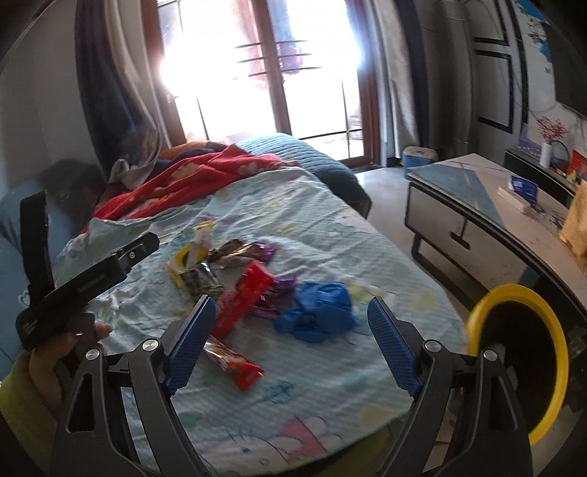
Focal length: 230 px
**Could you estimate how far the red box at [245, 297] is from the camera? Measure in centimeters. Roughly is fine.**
22 centimeters

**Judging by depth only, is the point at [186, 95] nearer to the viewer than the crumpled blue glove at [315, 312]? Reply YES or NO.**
NO

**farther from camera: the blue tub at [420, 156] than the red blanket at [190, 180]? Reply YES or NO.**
YES

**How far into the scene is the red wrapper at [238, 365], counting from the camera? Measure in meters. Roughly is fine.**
0.18 meters

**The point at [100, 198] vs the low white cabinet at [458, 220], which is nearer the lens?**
the low white cabinet at [458, 220]

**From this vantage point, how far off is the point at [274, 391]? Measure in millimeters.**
173 millimeters

